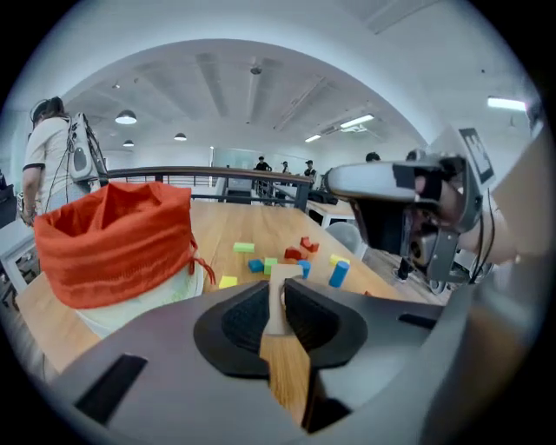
**Question:** Depth-wise, which is further back, the spot at (213, 173) or the spot at (269, 263)?
**Answer:** In terms of distance to the camera, between the spot at (213, 173) and the spot at (269, 263) the larger belongs to the spot at (213, 173).

**Question:** Along the viewing direction, how far away is the spot at (377, 133)?
**Answer:** Looking through the camera, the spot at (377, 133) is about 306.5 cm away.

**Question:** Tell me how far into the scene the spot at (188, 294) sits, measured from the camera.
**Answer:** The picture puts the spot at (188, 294) at a depth of 11.7 cm.

**Question:** So how far away from us is the spot at (175, 244) in this picture?
**Answer:** Relative to the camera, the spot at (175, 244) sits at a depth of 9.7 cm.

